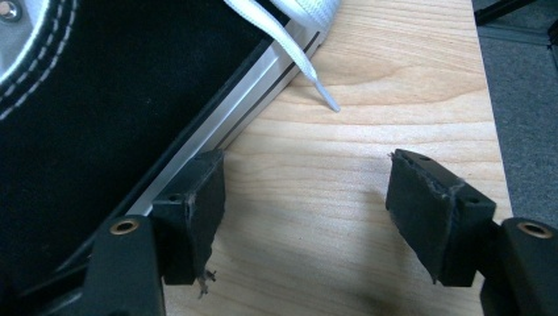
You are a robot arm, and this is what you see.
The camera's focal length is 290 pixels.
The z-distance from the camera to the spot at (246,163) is 11.6 cm.
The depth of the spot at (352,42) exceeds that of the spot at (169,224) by 8.9 cm.
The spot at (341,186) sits 11.1 cm from the camera.
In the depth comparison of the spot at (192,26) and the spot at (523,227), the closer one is the spot at (523,227).
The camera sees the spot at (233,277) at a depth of 9.5 cm.
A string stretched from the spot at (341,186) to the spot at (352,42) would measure 8.5 cm.
